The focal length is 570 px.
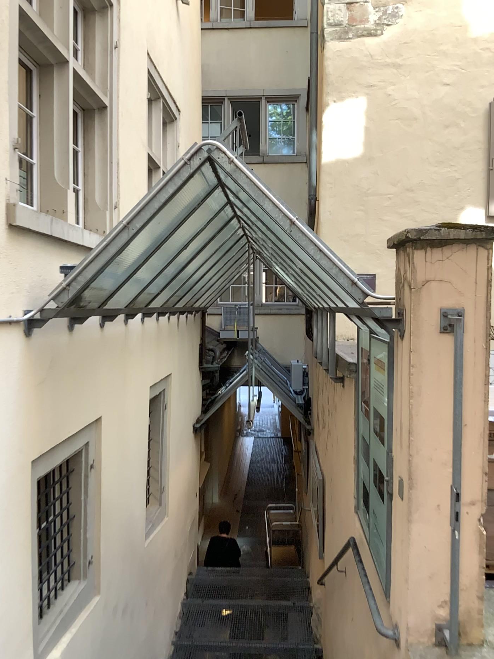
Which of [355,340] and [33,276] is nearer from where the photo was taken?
[33,276]

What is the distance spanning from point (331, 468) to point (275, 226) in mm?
2722

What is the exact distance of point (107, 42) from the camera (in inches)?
185

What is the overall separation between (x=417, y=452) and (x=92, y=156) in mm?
3274

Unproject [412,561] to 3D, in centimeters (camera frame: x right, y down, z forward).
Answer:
(73, 103, 254)

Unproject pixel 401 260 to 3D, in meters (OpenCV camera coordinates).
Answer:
(0.65, -0.29, 2.42)

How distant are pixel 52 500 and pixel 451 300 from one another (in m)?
2.78

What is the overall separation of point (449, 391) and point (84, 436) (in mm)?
2327

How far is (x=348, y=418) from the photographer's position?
4505 millimetres

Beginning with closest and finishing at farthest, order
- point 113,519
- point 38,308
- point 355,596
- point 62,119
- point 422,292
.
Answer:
point 422,292 < point 38,308 < point 62,119 < point 355,596 < point 113,519

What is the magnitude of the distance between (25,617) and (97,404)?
58.8 inches

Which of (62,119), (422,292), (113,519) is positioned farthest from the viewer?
(113,519)

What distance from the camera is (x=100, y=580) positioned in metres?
4.32

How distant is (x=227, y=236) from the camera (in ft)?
14.4

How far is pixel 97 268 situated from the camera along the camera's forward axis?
2926 millimetres

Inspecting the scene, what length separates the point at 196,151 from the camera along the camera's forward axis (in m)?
2.80

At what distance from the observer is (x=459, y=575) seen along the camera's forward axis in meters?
2.44

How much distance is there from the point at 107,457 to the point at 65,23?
3091 millimetres

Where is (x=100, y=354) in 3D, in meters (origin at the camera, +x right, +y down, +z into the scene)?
(-1.05, 0.17, 4.10)

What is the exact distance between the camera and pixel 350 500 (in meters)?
4.28

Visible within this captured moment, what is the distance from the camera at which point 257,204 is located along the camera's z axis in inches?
115

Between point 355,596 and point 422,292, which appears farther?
point 355,596

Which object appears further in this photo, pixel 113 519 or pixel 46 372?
pixel 113 519
